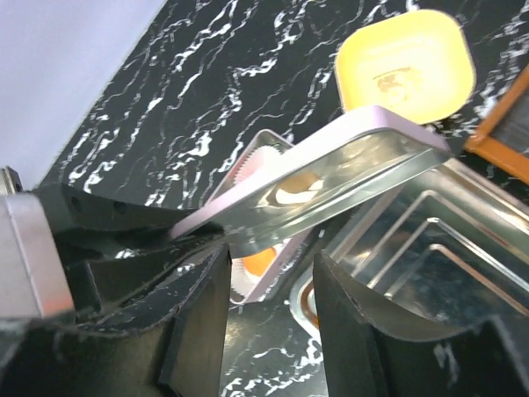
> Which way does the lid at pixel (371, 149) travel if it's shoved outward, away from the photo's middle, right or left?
right
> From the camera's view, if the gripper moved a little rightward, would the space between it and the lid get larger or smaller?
smaller
